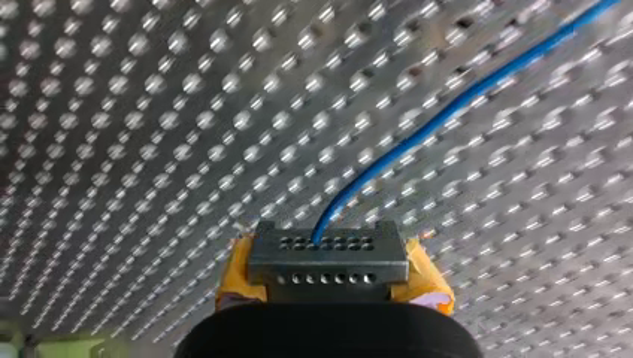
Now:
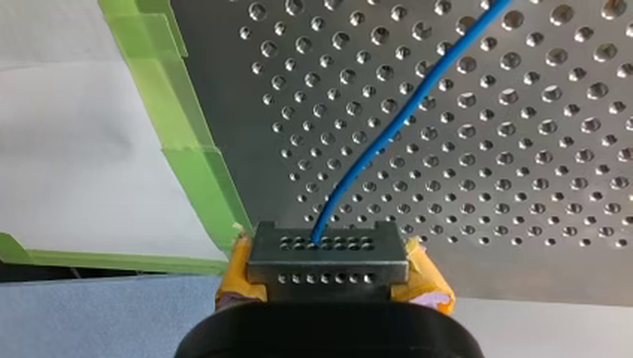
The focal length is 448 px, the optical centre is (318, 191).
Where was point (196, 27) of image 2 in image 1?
out of view
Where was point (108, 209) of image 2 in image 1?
out of view
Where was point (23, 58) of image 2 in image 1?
out of view
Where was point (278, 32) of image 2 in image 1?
out of view
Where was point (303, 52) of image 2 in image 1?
out of view
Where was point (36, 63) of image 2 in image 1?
out of view
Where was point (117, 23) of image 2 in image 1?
out of view
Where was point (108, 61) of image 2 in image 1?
out of view
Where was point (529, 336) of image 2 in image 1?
out of view
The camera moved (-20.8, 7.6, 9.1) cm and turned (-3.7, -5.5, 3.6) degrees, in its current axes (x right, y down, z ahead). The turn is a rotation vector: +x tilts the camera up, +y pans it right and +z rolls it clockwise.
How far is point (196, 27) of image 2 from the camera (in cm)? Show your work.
Same point in image 1: out of view, so can't triangulate
Depth by eye ≈ 24.8 cm
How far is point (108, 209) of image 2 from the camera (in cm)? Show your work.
Same point in image 1: out of view, so can't triangulate
Depth by eye ≈ 39.1 cm
